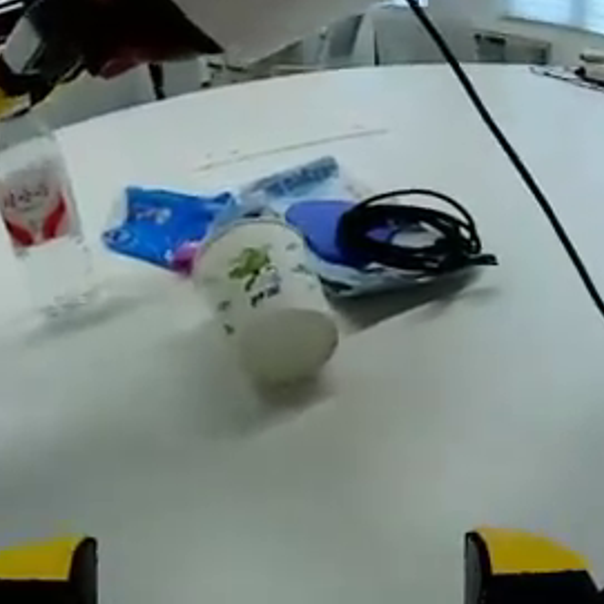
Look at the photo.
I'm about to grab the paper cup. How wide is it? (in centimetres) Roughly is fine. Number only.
5

